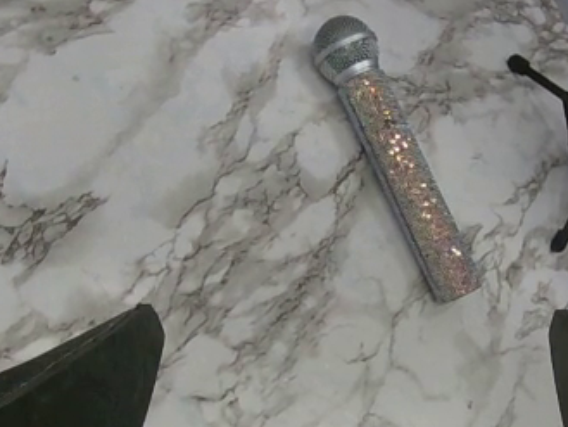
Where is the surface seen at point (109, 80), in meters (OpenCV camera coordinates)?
(-0.112, -0.086, 0.466)

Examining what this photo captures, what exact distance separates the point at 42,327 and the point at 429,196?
27.7cm

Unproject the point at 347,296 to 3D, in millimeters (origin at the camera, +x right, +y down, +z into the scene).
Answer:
(47, 60, 489)

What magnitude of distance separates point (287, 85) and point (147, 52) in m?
0.105

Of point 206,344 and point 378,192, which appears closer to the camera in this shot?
point 206,344

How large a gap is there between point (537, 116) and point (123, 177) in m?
0.414

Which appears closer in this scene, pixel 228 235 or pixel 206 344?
pixel 206 344

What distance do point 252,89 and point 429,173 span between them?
14.6cm

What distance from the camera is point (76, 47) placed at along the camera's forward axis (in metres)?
0.464

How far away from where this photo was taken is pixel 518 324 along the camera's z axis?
0.552 meters

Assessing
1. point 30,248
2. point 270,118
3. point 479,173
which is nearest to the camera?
point 30,248

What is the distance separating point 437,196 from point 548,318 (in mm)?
168

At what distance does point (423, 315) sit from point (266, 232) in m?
0.140

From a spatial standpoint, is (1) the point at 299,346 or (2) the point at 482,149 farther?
(2) the point at 482,149

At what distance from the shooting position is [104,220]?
43.3 centimetres

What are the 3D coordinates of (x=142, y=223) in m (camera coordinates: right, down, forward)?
(-0.087, 0.007, 0.442)

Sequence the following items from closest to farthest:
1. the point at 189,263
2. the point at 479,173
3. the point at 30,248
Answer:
the point at 30,248, the point at 189,263, the point at 479,173

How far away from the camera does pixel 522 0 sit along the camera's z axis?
2.307 feet

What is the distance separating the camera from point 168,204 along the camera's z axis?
1.490 ft

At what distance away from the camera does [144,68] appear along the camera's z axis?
480 mm

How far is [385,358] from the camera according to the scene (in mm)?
484

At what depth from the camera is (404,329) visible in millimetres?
500

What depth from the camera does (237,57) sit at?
51.6 centimetres
